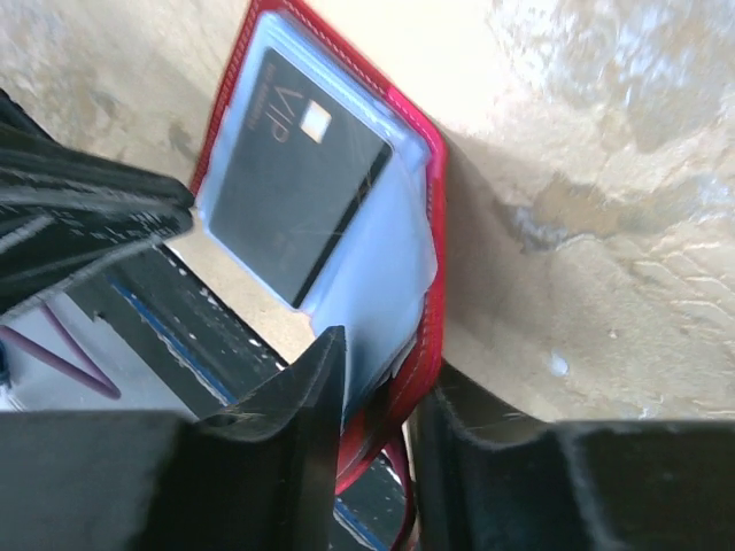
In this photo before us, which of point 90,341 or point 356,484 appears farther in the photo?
point 90,341

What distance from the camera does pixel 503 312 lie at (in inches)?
5.96

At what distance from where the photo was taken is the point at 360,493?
9.56 inches

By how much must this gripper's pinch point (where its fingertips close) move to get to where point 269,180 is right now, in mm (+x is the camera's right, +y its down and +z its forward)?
(-38, -55, 16)

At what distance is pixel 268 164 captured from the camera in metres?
0.162

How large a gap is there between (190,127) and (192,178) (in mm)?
24

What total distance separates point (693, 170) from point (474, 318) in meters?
0.077

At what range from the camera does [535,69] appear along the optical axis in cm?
11.6

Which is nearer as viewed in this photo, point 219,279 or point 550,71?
point 550,71

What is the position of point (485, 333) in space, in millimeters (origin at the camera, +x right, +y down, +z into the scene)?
(38, 18, 159)

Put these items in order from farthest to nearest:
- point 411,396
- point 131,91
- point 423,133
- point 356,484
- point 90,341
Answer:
point 90,341 → point 356,484 → point 131,91 → point 423,133 → point 411,396

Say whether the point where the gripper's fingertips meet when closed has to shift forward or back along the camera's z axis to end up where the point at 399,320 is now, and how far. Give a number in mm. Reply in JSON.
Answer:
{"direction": "back", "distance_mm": 26}

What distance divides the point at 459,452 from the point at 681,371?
3.80 inches

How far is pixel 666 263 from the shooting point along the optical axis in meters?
0.118

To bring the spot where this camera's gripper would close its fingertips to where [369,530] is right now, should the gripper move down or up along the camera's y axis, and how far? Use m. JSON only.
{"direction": "down", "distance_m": 0.121}

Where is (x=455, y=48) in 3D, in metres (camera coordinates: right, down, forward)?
(0.022, -0.065, 0.124)

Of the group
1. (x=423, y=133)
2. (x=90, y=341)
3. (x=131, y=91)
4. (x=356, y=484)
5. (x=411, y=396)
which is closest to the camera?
(x=411, y=396)

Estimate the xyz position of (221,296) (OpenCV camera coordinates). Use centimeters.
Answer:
(-8.4, 0.8, 24.3)

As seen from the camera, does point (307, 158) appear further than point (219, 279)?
No

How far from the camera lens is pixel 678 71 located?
10.0cm

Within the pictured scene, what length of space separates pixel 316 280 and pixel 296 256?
0.47 inches

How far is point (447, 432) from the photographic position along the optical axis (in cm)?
7.7

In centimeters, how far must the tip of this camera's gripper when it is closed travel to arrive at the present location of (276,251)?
5.7

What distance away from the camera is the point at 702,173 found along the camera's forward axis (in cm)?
10.6

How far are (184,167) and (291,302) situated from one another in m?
0.087

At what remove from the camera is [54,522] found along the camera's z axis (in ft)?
0.096

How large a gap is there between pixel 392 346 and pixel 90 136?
22.6 centimetres
